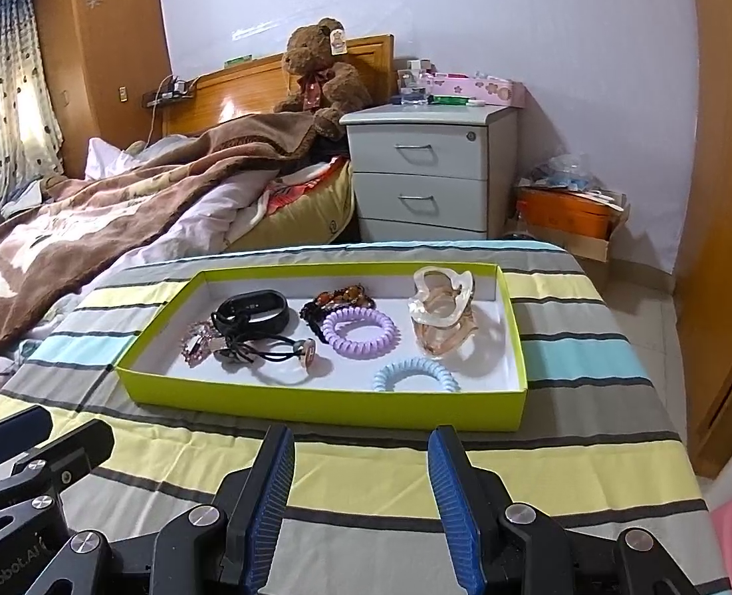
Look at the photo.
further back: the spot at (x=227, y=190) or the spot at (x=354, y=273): the spot at (x=227, y=190)
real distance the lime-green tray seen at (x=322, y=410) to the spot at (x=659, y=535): 20.5 cm
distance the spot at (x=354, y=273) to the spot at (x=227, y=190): 67.2 cm
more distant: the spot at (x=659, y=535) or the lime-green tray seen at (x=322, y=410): the lime-green tray seen at (x=322, y=410)
